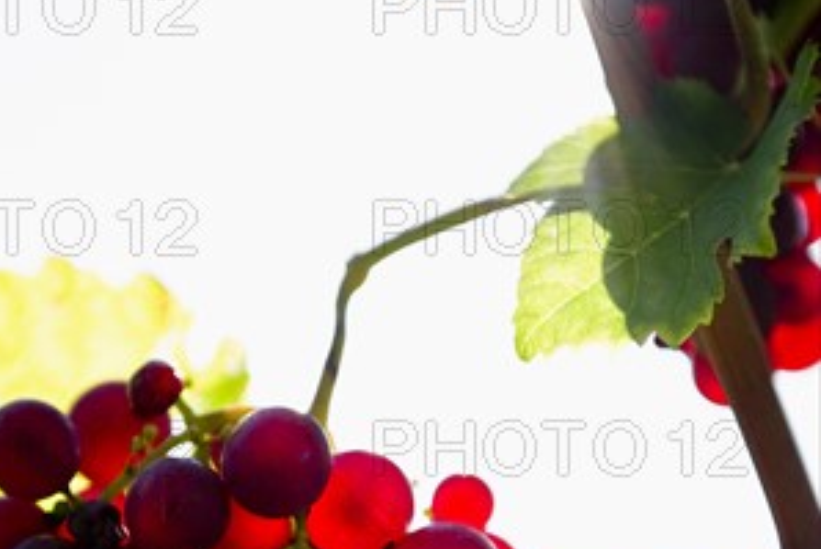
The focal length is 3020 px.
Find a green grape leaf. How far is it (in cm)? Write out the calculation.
Location: (687, 200)
Edges: (624, 315), (805, 51)
Size in pixels = sqrt((805 - 624)^2 + (315 - 51)^2) = 320 px
Actual size: about 4.5 cm
Depth = focal length * actual size / size in pixels = 3020 * 4.5 / 320 = 42.5 cm
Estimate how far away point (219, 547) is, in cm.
43.7
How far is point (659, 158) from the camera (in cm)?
43.3
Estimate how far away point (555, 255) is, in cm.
43.8
